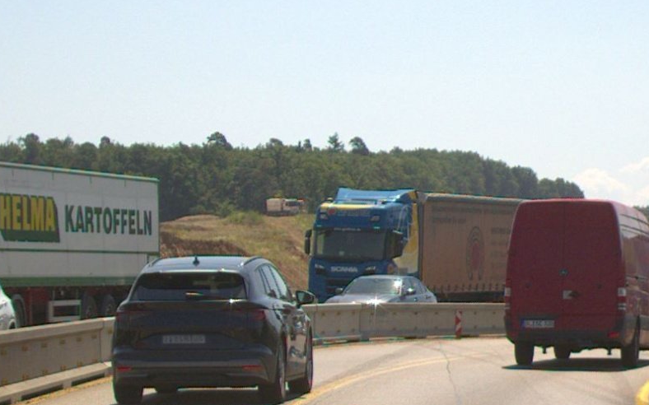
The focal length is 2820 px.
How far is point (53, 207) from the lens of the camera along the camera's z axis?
55437 mm

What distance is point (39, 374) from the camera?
31463 millimetres

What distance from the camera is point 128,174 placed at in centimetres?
5987

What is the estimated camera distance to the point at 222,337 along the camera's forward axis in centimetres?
2906

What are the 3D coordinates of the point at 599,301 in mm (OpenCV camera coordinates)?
(4231, 1508, 43254)

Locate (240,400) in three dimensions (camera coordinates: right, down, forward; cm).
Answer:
(-90, 211, 3019)

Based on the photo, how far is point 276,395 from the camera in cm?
2961

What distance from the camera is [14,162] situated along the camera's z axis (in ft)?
176

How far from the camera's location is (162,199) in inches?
2441

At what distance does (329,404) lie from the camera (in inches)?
1173

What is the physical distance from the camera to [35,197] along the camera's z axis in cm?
5441
